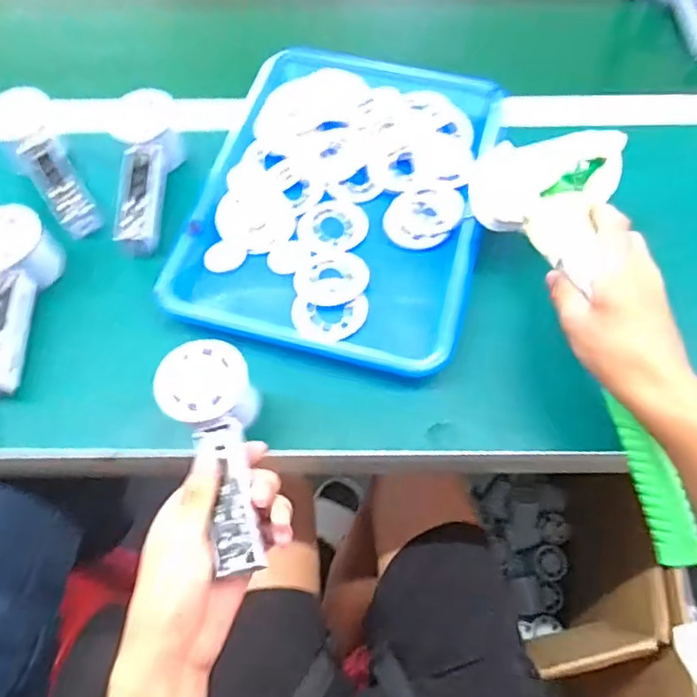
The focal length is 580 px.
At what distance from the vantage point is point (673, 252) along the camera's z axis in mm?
676

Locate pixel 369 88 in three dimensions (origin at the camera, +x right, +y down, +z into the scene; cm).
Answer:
(2.1, -26.5, 59.1)

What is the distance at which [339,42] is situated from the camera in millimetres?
1249

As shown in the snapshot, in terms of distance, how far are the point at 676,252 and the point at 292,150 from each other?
18.03 inches

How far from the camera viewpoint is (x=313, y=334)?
1.586ft

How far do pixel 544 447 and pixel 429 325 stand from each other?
0.131m

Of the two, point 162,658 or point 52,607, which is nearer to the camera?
point 162,658

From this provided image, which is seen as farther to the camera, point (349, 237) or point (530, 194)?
point (349, 237)

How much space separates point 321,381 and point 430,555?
273 millimetres

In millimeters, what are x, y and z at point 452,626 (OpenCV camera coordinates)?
(105, 280, 583)

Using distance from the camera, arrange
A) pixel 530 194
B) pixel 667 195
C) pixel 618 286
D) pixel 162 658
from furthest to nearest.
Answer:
pixel 667 195 → pixel 530 194 → pixel 618 286 → pixel 162 658

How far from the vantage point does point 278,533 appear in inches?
14.74

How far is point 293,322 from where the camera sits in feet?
1.600

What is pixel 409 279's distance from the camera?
497mm

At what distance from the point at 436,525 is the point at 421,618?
0.346ft

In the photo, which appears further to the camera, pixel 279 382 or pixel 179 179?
pixel 179 179

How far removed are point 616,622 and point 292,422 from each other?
0.596 m

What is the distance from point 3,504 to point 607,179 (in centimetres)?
57.8

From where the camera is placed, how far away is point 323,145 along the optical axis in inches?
22.21

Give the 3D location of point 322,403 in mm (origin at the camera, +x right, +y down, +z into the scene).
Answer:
(-21, 45, 474)

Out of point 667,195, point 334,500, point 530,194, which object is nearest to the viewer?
point 530,194

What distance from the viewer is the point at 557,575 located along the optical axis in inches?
38.31

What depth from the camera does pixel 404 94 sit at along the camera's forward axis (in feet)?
1.923
